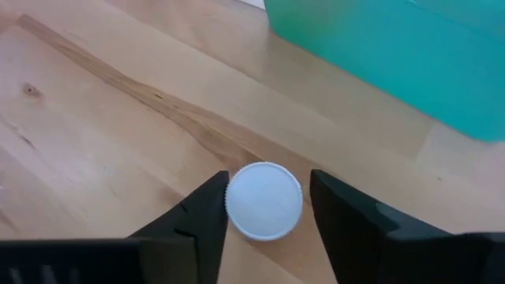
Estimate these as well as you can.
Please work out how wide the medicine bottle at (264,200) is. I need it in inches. About 1.1in, judging by the image.
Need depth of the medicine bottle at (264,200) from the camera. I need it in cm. It's 8.9cm away.
